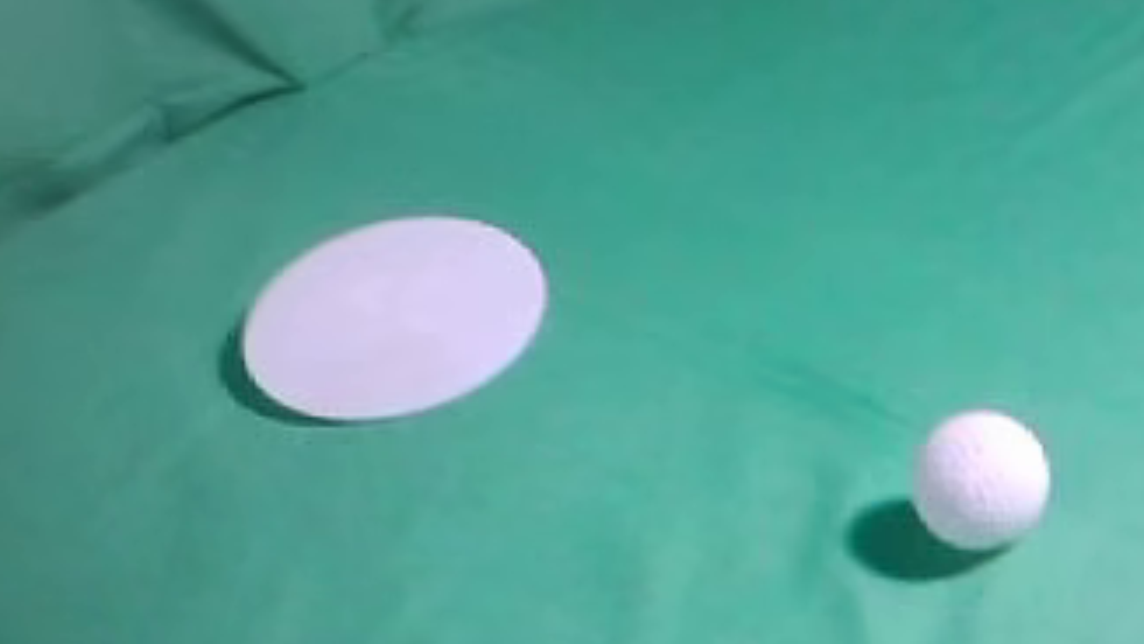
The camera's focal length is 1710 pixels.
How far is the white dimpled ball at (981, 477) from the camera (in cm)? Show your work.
True size ≈ 4.0 cm
Edges: (981, 411), (981, 547)
Size in pixels = 547 - 411 = 136 px
Depth = focal length × true size / size in pixels = 1710 × 4.0 / 136 = 50.3 cm
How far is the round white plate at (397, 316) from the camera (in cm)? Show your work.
True size ≈ 12.0 cm
Edges: (247, 355), (542, 281)
Size in pixels = √((542 - 247)² + (355 - 281)²) = 304 px
Depth = focal length × true size / size in pixels = 1710 × 12.0 / 304 = 67.5 cm
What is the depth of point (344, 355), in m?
0.672
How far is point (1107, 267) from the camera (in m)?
0.620
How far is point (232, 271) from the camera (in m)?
0.758
